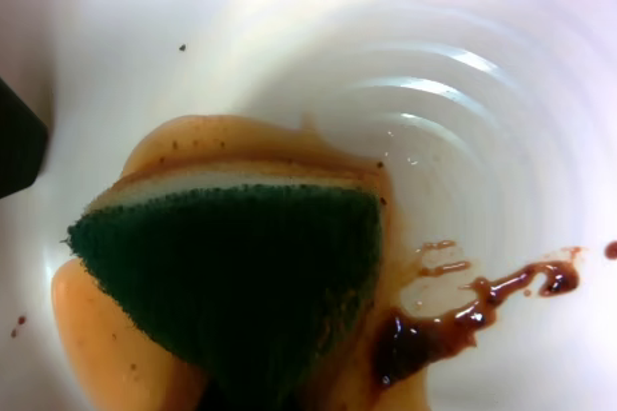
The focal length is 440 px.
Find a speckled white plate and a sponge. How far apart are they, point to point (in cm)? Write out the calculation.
Speckled white plate: at (508, 98), depth ≈ 8.2 cm
Sponge: at (229, 247), depth ≈ 7.1 cm
Gap across the image ≈ 6.0 cm
Depth gap = 8.2 - 7.1 = 1.1 cm
Total distance = sqrt(gap across the image^2 + depth gap^2) = sqrt(6.0^2 + 1.1^2) = 6.1 cm
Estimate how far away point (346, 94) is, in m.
0.087
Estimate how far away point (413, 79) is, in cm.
8.4
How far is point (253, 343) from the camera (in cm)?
7.2
